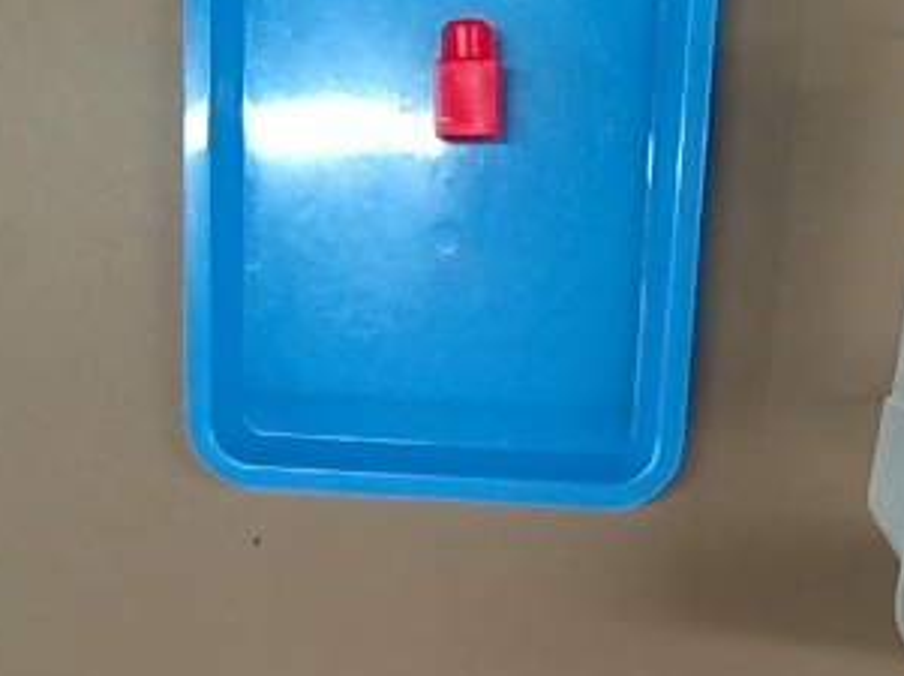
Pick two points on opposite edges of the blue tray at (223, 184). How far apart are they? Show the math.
True size ≈ 26.5 cm
Edges: (183, 148), (705, 177)
Size in pixels = √((705 - 183)² + (177 - 148)²) = 523 px
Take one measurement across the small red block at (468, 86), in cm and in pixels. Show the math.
True size ≈ 6.0 cm
Edges: (468, 19), (468, 142)
Size in pixels = 142 - 19 = 123 px
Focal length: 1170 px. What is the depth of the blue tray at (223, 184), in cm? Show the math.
Distance = focal length · true size / size in pixels = 1170 · 26.5 / 523 = 59.3 cm
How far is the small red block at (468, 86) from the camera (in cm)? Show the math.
Distance = focal length · true size / size in pixels = 1170 · 6.0 / 123 = 57.1 cm
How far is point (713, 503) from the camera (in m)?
0.646
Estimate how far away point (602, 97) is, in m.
0.605
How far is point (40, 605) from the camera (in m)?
0.669
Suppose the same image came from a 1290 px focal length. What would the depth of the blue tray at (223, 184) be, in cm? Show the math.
Distance = focal length · true size / size in pixels = 1290 · 26.5 / 523 = 65.4 cm
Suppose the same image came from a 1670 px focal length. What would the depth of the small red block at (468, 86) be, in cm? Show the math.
Distance = focal length · true size / size in pixels = 1670 · 6.0 / 123 = 81.5 cm
